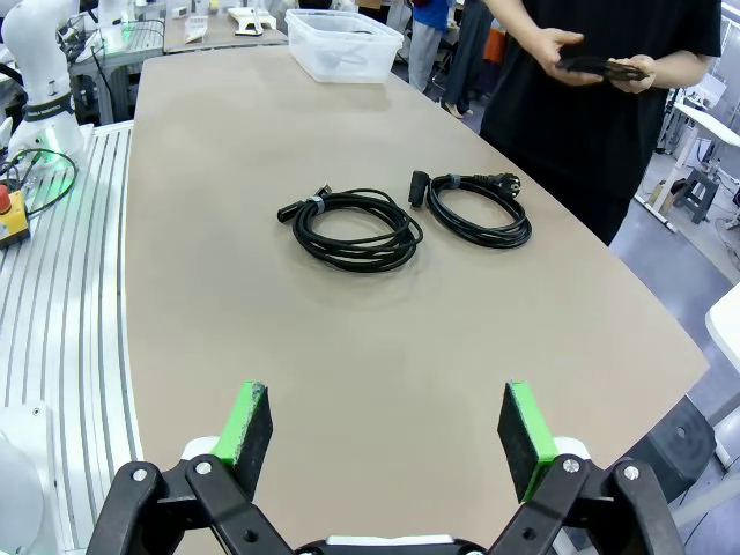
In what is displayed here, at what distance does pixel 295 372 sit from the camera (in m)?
0.33

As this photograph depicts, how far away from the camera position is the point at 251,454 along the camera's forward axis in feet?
0.35

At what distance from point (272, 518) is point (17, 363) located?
0.45m

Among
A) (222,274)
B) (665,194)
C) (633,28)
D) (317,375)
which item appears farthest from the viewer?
(665,194)

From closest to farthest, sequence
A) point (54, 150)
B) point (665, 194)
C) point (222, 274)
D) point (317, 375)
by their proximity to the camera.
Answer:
point (317, 375), point (222, 274), point (54, 150), point (665, 194)

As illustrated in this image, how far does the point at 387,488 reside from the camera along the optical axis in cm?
26.9

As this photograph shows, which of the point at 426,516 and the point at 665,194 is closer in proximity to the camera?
the point at 426,516

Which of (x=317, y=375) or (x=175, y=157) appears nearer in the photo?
(x=317, y=375)

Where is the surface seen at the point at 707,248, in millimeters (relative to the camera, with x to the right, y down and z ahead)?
(2691, -323, 2577)

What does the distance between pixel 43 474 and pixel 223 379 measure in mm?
277

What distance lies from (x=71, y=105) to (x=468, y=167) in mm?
866

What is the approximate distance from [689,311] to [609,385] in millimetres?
2267

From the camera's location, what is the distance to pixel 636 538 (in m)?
0.07

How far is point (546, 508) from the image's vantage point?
0.247ft

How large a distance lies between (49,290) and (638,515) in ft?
2.31

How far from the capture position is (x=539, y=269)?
0.47 m

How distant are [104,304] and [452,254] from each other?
47.6 cm

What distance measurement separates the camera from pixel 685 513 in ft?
1.97

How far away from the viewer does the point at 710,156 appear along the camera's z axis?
3.35 m

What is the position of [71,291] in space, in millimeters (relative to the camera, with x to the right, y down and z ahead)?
(-449, 6, 511)

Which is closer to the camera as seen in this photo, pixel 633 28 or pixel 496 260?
pixel 496 260

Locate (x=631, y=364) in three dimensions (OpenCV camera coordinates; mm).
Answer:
(279, 82, 384)

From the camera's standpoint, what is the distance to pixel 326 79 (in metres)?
0.80
